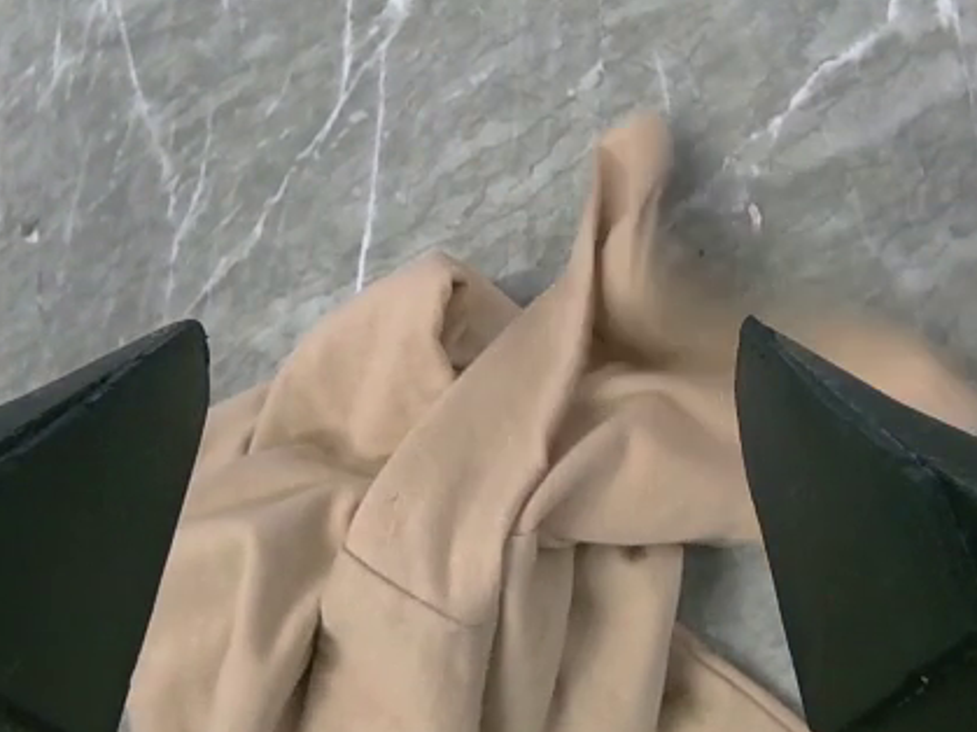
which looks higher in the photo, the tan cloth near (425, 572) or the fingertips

The fingertips

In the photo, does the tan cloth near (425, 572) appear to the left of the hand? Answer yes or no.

Yes

